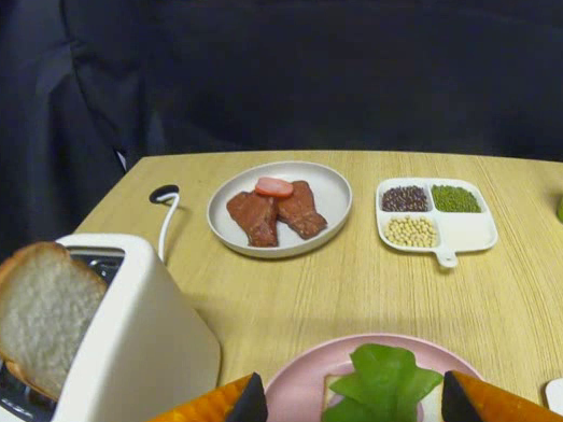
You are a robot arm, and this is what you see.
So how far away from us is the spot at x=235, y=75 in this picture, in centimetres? 71 cm
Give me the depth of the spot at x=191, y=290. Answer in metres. 0.40 m
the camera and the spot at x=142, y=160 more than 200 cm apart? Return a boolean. false
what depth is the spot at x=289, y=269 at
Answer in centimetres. 41 cm
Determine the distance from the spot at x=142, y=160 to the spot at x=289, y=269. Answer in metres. 0.48 m
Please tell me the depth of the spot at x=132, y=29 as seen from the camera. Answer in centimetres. 70 cm
